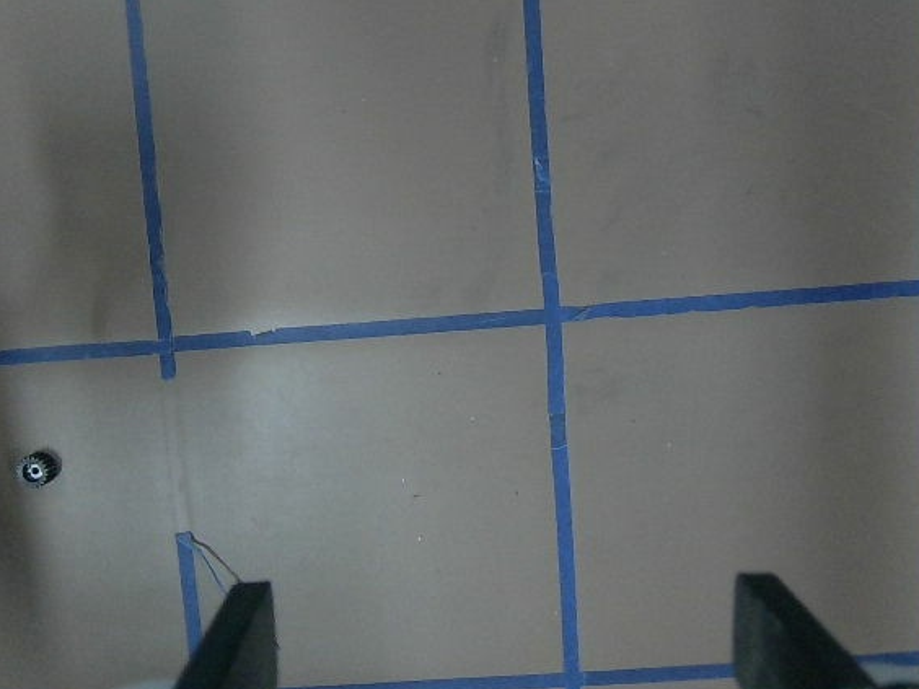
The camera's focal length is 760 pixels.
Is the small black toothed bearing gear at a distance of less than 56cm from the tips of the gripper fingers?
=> Yes
